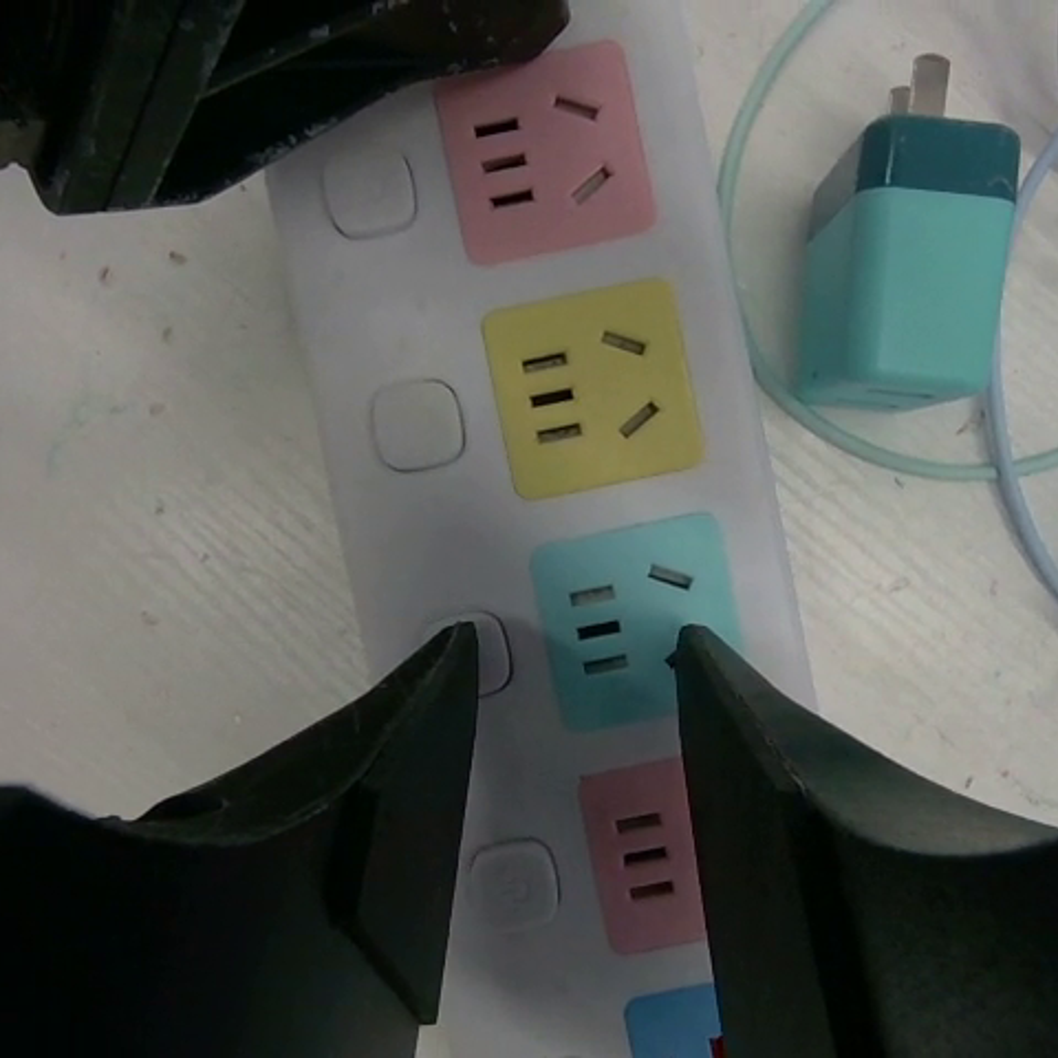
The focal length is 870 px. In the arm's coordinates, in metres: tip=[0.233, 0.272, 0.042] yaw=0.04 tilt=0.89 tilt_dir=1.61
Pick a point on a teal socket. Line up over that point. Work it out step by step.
Teal socket: at (631, 618)
Where the gripper would land: (574, 645)
Offset right in the picture: about 0.010 m
Offset up in the picture: about 0.005 m
Picture right, in the arm's axes = (cos(yaw), sin(yaw)) = (cos(0.04), sin(0.04)) = (0.999, 0.040)
Picture up, in the arm's axes = (-sin(yaw), cos(yaw)) = (-0.040, 0.999)
Move = offset right * picture right + offset up * picture up = 0.010 * (0.999, 0.040) + 0.005 * (-0.040, 0.999) = (0.010, 0.005) m
New position = tip + move = (0.233, 0.272) + (0.010, 0.005) = (0.243, 0.277) m
Distance to move = sqrt(0.010^2 + 0.005^2) = 0.011 m
Lined up to begin with (within 0.02 m)? 0.011 < 0.02, so yes
